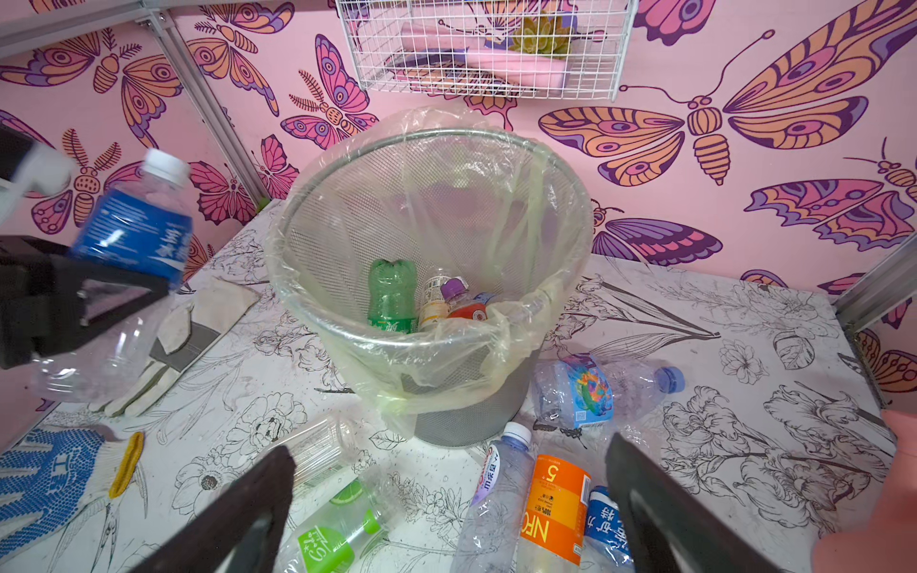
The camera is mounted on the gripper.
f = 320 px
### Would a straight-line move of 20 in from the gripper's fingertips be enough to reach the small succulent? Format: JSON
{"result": true}

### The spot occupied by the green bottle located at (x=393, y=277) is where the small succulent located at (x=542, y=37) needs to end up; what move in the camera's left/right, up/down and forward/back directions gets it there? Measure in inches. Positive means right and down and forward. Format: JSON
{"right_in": -6.1, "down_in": 8.3, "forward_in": 3.1}

